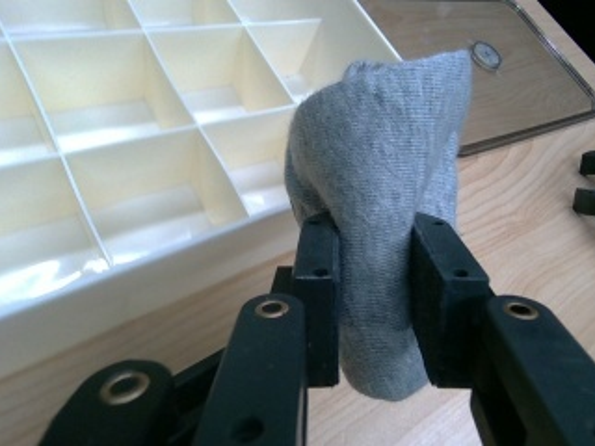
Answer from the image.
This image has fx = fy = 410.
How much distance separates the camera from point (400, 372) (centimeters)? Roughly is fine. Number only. 9
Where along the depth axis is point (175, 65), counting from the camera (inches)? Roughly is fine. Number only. 9
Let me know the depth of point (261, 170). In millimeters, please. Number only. 250
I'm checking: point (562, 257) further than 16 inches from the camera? no
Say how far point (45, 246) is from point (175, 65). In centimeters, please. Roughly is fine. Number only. 12
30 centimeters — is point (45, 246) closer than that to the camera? yes
